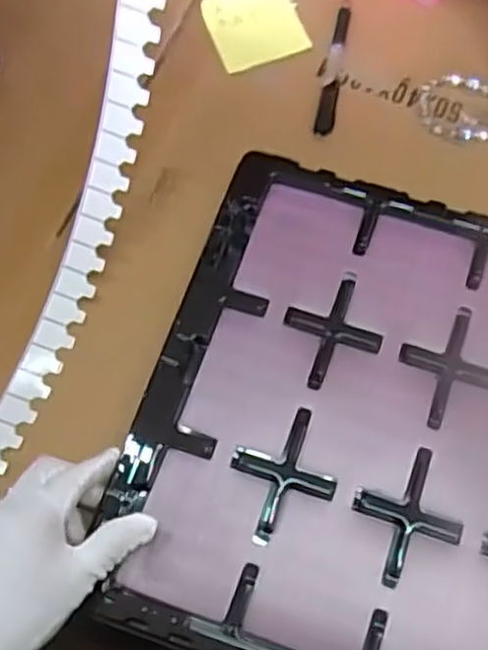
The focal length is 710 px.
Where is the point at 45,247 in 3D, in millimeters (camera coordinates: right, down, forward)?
(-153, -60, 557)

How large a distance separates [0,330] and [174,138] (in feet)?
0.661

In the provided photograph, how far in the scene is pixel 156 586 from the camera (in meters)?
0.422

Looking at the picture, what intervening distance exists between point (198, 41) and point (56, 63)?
0.123 meters

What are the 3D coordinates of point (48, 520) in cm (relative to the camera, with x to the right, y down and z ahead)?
(-10.9, 10.9, 39.2)

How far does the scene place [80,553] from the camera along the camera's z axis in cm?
39.8

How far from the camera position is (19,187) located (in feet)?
1.857

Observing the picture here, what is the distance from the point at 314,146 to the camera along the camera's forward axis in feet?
1.853

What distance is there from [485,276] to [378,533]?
0.631 feet

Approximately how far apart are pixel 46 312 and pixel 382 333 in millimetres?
239

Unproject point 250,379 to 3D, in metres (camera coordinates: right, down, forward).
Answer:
(0.005, 0.037, 0.477)

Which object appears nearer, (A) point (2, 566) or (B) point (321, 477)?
(A) point (2, 566)

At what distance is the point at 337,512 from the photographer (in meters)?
0.440

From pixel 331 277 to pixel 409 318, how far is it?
0.061 meters

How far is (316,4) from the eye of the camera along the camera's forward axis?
0.621 metres

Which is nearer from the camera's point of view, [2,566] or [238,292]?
[2,566]

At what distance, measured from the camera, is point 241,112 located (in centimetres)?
58.7

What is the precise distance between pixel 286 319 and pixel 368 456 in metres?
0.109

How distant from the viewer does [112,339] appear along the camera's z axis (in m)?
0.522

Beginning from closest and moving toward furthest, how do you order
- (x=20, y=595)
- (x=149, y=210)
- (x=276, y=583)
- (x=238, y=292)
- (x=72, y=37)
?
(x=20, y=595)
(x=276, y=583)
(x=238, y=292)
(x=149, y=210)
(x=72, y=37)

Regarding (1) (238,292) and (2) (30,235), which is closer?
(1) (238,292)

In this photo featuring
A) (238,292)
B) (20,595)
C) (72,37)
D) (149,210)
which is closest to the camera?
(20,595)

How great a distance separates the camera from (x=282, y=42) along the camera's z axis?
61.0 cm
